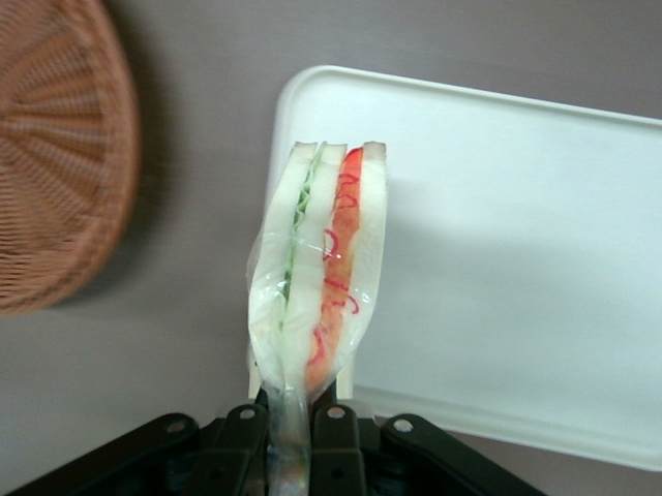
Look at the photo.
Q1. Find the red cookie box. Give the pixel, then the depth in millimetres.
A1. No red cookie box in view, so I can't say.

Q2. Check whether the sandwich at (316, 289) lies at a greater depth than pixel (97, 62). (Y/N)
A2. N

